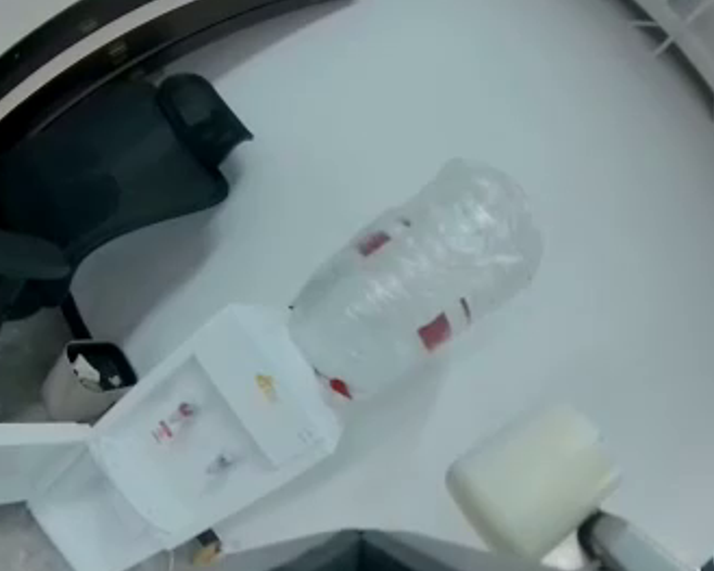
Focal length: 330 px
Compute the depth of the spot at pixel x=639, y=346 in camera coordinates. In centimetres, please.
87.1
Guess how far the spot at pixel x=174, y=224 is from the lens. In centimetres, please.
103.0
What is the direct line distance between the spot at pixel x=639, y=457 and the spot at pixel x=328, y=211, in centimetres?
130.5
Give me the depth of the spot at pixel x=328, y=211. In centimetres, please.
99.4
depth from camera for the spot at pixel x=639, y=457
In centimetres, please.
80.7
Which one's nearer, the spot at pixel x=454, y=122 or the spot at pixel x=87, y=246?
spot at pixel x=87, y=246
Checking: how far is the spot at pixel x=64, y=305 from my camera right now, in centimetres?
102.4
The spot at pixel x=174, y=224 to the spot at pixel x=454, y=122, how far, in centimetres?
95.0
